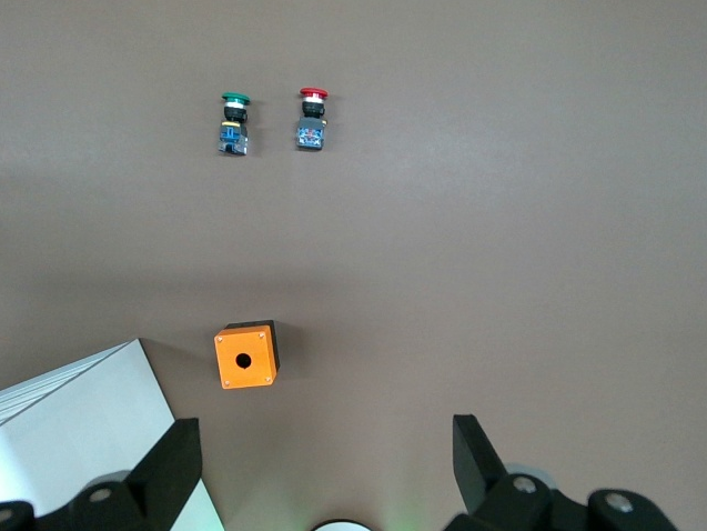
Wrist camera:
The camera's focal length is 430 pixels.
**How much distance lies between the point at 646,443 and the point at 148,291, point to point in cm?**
81.4

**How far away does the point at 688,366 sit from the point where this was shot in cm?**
65.4

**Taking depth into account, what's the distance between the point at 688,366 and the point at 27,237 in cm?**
102.2

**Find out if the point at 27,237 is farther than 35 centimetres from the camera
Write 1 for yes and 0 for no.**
1

